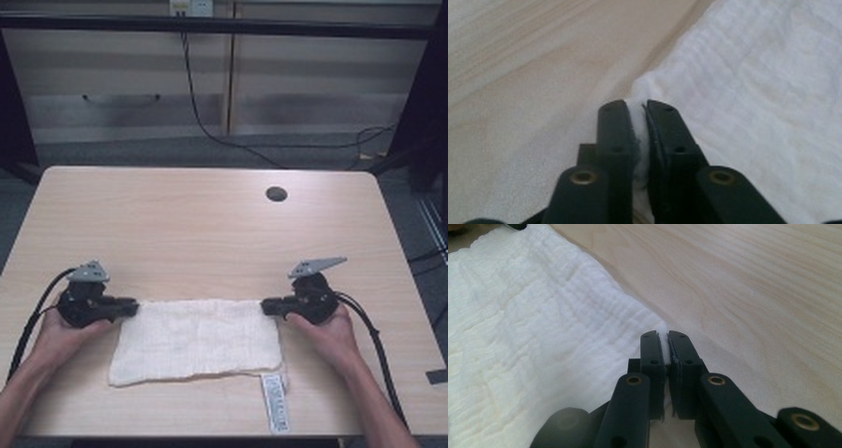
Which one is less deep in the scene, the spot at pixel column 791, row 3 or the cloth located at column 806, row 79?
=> The cloth located at column 806, row 79
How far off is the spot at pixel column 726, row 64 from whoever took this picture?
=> 12.3 centimetres
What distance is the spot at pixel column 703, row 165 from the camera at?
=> 7.6 centimetres
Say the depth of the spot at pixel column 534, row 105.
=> 11.3 centimetres
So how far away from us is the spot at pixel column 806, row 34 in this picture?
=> 16.1 centimetres
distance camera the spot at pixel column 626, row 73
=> 13.3 centimetres
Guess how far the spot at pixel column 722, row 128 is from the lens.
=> 10.6 centimetres
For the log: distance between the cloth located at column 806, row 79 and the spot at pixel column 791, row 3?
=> 5.2 centimetres
